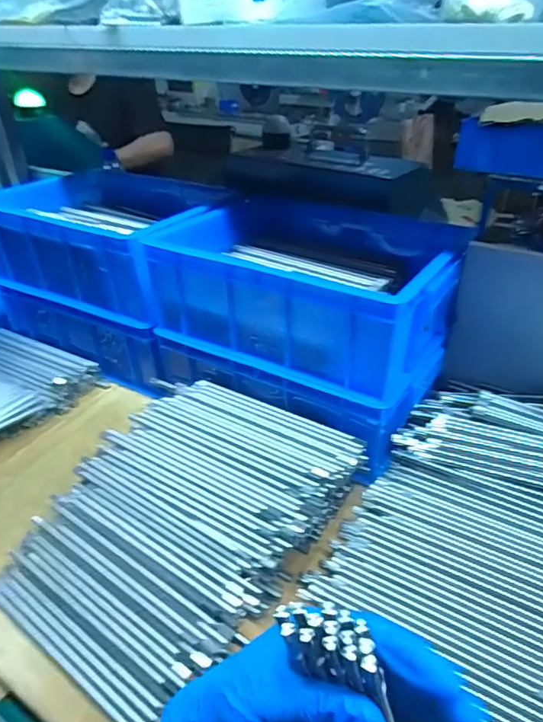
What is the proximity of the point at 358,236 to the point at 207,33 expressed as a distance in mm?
300

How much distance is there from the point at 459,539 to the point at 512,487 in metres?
0.092

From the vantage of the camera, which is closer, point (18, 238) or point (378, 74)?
point (378, 74)

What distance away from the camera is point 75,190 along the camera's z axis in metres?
0.947

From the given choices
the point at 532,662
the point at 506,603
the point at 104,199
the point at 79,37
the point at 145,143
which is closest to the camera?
the point at 532,662

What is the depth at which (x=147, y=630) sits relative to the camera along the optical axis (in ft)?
1.433

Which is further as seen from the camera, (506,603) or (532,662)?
(506,603)

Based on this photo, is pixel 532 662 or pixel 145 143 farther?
pixel 145 143

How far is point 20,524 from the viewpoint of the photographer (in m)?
0.562

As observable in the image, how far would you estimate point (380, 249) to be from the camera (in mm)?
714

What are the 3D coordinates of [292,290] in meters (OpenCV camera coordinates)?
(0.023, -0.073, 0.539)

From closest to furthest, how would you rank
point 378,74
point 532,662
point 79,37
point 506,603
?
point 532,662 → point 506,603 → point 378,74 → point 79,37

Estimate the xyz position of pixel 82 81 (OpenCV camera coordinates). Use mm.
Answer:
(-584, -866, 1684)

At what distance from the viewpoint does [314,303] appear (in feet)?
1.739

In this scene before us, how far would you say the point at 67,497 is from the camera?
21.45 inches

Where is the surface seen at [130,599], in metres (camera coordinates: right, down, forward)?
(-0.131, 0.222, 0.461)

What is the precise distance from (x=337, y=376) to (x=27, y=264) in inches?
20.15

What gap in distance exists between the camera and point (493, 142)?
2.053 metres

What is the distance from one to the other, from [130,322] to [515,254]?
0.558m

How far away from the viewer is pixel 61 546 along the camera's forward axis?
1.661 feet

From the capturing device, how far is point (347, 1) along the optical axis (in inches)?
21.29

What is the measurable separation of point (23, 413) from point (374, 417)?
0.480 meters

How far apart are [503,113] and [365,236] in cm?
163.6
